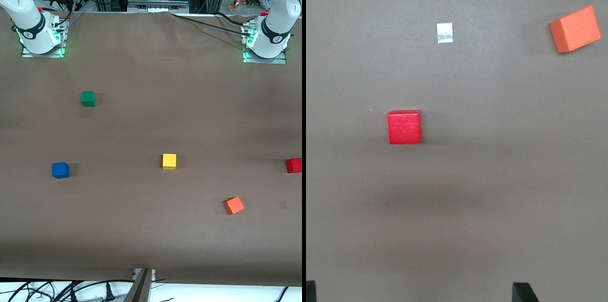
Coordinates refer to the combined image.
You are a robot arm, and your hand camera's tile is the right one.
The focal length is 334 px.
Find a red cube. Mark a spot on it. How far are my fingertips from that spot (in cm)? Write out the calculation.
Where the fingertips would meet: at (415, 289), depth ≈ 16.4 cm
Red cube: at (404, 128), depth ≈ 51.8 cm
Forward = object depth − fingertip depth = 51.8 − 16.4 = 35.4 cm
Right of the fingertips ≈ -4.0 cm
Down from the fingertips ≈ -11.8 cm
Distance = √(forward² + right² + down²) = √(35.4² + (-4.0)² + (-11.8)²) = 37.5 cm
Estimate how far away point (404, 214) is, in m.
0.608
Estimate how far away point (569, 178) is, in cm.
59.0
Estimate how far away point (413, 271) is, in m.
0.638
